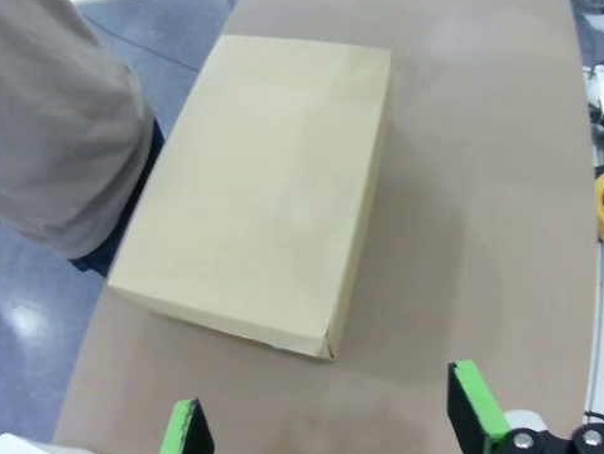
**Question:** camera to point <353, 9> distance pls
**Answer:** Roughly 70.8 cm.

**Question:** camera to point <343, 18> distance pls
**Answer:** Roughly 70.1 cm.

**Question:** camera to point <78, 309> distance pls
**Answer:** Roughly 160.3 cm.

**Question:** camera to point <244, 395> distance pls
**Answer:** Roughly 47.6 cm.

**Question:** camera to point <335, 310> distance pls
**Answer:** Roughly 38.1 cm.

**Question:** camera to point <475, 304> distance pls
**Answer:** Roughly 48.6 cm.

